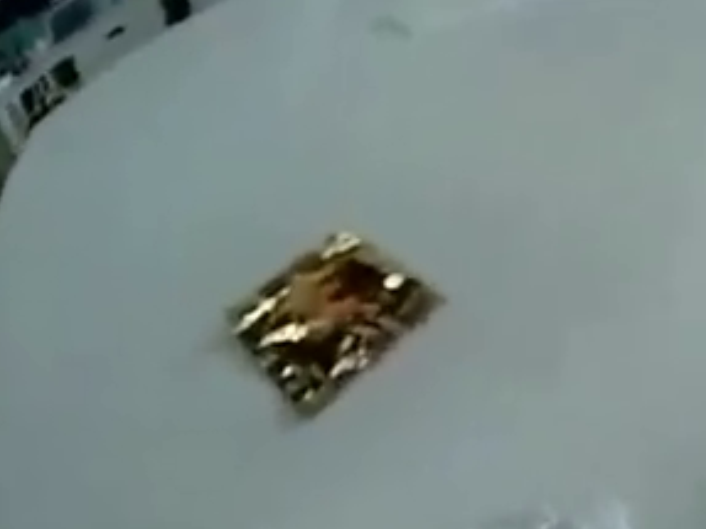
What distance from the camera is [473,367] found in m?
0.15

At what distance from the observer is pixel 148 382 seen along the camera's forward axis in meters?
0.20

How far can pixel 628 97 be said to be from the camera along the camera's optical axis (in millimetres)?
242

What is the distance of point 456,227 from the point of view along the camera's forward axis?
0.665 feet

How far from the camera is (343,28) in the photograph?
444 millimetres

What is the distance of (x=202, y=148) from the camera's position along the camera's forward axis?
34.3 cm

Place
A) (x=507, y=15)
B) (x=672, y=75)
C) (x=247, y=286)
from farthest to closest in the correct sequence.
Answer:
(x=507, y=15)
(x=672, y=75)
(x=247, y=286)

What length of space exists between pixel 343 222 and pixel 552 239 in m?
0.09

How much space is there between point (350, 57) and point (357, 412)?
29.7cm

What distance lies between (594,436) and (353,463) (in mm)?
71

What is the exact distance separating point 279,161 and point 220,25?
0.47 meters

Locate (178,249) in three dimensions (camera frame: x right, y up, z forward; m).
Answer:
(-0.093, 0.011, 0.264)

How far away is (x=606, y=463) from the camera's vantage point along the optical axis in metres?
0.12

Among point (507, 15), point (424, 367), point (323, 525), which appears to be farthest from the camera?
point (507, 15)

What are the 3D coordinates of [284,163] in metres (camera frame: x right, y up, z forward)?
(-0.041, 0.055, 0.285)

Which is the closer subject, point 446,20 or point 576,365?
point 576,365

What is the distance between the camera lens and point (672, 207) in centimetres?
17.6

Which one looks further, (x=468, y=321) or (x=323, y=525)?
(x=468, y=321)

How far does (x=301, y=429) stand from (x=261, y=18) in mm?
558

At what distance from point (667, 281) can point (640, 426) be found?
58mm

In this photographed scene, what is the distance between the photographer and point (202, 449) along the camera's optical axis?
0.17 m

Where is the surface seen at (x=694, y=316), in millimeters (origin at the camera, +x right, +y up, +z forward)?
(107, -14, 139)

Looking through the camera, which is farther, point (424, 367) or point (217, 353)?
point (217, 353)
